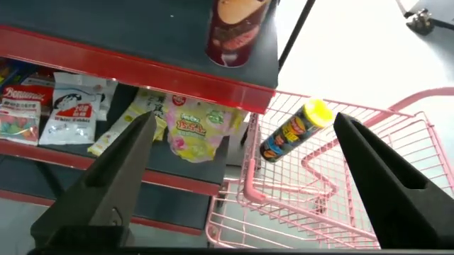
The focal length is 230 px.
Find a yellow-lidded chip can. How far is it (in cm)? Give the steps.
Position in the image: (294, 131)
Endpoints: (286, 121), (305, 141)
Size in the image = √((305 - 286)² + (141 - 121)²) = 28 px
Actual size ≈ 6.3 cm
Distance from the camera = focal length · actual size / size in the image = 230 · 6.3 / 28 = 51.8 cm
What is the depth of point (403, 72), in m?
2.219
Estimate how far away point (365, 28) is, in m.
2.505
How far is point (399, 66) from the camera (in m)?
2.251
